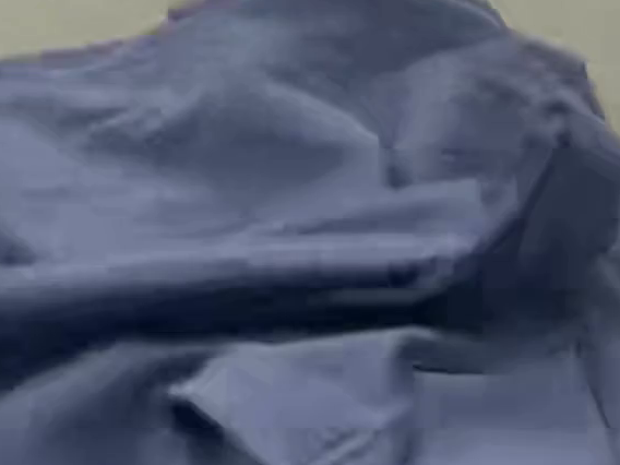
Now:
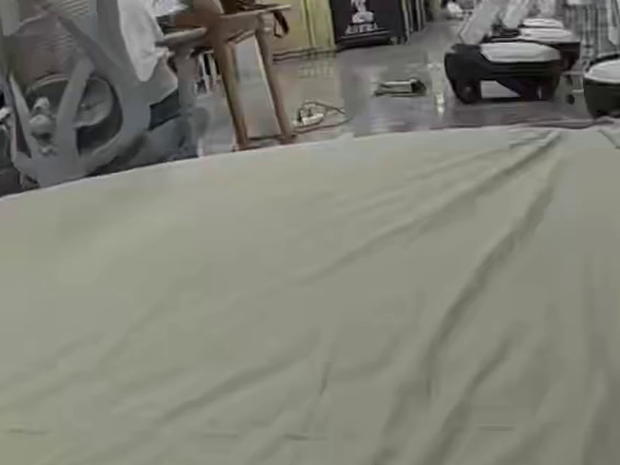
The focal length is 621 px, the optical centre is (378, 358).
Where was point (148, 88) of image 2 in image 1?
out of view
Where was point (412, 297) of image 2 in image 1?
hidden
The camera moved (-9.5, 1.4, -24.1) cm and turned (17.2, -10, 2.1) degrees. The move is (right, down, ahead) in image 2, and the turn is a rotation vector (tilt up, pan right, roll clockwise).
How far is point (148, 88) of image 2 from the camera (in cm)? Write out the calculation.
Same point in image 1: out of view, so can't triangulate
Depth by eye ~ 148.5 cm
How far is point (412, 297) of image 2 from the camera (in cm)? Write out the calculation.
Same point in image 1: hidden, so can't triangulate
Depth by eye ~ 52.1 cm
